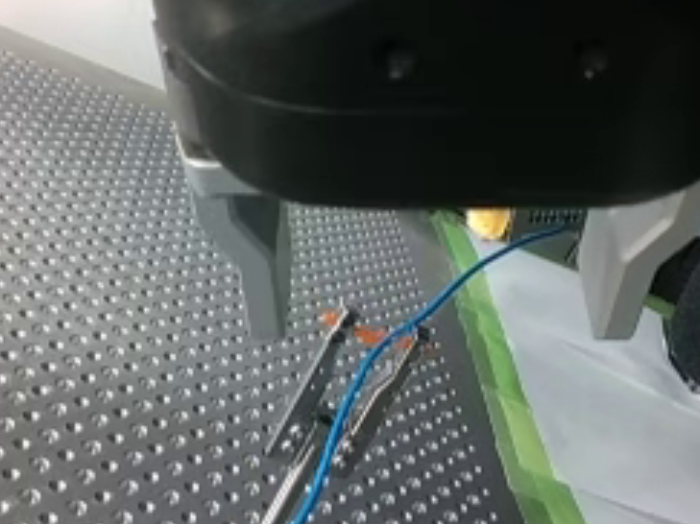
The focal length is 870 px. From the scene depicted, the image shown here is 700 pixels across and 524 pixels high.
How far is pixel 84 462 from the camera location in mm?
409

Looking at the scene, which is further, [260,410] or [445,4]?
[260,410]

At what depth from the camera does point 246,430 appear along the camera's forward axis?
1.573 feet

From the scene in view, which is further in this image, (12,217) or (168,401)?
(12,217)

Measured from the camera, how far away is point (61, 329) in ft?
1.59

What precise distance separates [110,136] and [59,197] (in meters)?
0.14

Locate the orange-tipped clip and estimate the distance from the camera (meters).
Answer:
(390, 375), 0.290 meters

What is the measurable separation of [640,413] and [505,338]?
14.6 centimetres

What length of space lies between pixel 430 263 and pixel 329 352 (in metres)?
0.53

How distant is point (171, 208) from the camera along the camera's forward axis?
0.67 m

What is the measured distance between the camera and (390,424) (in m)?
0.55

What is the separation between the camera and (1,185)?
23.23 inches

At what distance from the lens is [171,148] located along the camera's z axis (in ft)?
2.53

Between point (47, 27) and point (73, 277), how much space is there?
83.4 centimetres

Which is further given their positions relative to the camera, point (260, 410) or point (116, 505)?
point (260, 410)

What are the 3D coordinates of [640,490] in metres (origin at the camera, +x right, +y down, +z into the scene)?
(0.209, 0.164, 0.622)

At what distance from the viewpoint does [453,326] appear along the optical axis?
0.71m

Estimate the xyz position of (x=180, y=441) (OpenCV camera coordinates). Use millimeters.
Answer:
(-87, 93, 451)
